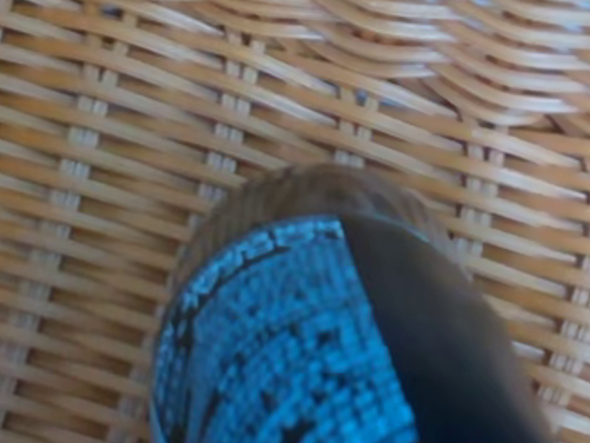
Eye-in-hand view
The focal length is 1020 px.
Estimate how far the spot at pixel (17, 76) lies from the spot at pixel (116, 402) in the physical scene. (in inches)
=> Approx. 2.4 in.
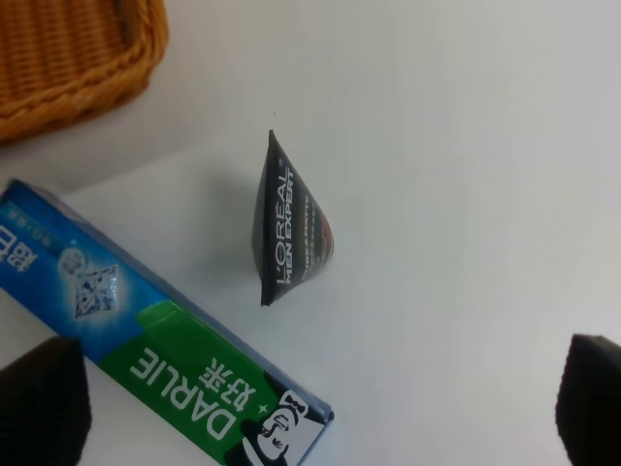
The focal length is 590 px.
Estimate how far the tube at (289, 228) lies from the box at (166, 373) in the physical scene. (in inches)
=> Approx. 4.8 in.
